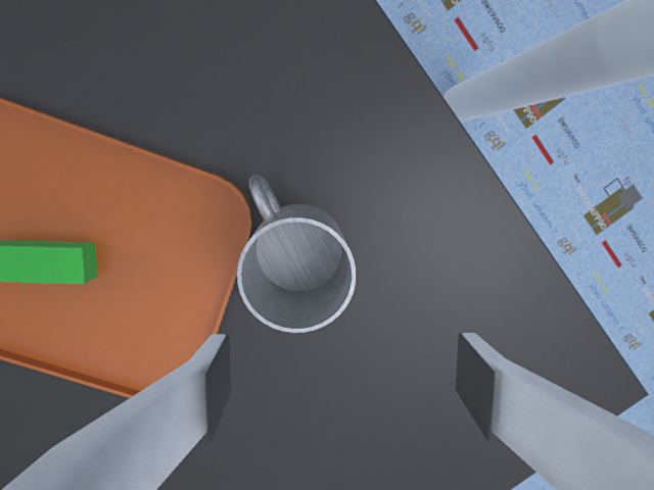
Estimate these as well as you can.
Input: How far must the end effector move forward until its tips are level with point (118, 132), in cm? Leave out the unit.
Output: 26.5
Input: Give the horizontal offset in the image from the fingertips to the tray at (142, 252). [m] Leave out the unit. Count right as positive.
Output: -0.173
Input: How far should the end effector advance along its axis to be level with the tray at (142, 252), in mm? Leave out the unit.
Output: 264
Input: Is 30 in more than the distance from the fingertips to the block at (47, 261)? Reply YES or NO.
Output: YES
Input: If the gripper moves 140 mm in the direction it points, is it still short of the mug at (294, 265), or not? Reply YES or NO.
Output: YES
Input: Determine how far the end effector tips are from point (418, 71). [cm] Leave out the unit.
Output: 32.2
